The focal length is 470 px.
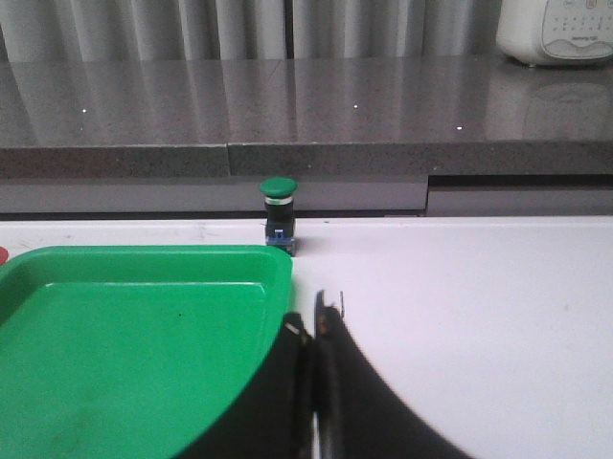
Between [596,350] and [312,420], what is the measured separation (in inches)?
13.57

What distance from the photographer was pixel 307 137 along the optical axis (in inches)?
21.03

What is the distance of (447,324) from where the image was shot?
38.7 centimetres

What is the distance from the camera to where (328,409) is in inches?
2.96

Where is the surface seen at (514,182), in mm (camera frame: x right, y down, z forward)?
(244, -42, 549)

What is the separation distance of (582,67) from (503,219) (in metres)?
0.451

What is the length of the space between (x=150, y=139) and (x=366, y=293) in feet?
1.003

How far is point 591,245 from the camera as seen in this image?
493 millimetres

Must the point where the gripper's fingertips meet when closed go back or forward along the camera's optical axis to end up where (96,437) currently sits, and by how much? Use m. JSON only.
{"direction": "forward", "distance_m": 0.180}

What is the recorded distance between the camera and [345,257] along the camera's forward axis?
0.483 meters

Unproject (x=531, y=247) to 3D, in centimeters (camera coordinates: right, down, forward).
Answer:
(23.6, 3.0, 49.2)

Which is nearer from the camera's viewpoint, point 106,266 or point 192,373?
point 192,373

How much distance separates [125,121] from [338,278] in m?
0.353

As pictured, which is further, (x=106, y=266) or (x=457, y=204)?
(x=457, y=204)

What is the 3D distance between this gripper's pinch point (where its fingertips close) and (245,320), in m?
0.288

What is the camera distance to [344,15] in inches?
36.57

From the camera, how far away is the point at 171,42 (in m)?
0.990

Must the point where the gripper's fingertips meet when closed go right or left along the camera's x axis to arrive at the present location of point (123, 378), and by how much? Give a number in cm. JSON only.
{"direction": "left", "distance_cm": 13.2}

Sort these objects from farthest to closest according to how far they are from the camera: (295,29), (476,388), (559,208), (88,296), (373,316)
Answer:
(295,29), (559,208), (88,296), (373,316), (476,388)

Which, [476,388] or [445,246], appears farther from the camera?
[445,246]

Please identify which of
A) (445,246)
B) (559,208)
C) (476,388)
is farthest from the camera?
(559,208)

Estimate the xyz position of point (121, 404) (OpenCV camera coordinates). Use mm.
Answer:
(-122, 125, 319)

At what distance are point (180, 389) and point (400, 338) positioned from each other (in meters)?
0.170

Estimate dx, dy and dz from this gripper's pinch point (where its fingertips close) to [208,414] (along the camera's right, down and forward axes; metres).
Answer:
(-0.065, 0.096, 0.193)

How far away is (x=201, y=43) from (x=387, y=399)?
1.023 m

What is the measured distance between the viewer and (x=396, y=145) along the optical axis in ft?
1.680

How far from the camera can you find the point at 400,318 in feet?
1.295
